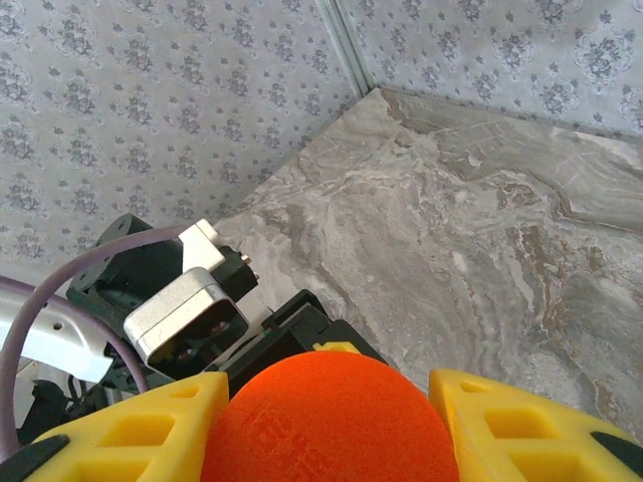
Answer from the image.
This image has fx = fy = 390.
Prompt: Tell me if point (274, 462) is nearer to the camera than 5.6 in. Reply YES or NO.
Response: YES

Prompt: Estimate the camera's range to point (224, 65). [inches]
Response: 28.0 in

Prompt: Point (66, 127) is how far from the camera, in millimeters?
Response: 618 mm

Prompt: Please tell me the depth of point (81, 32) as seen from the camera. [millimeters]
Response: 579 mm

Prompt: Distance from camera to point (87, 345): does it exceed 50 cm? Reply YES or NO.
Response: NO

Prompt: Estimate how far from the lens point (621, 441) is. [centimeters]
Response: 6.0 cm

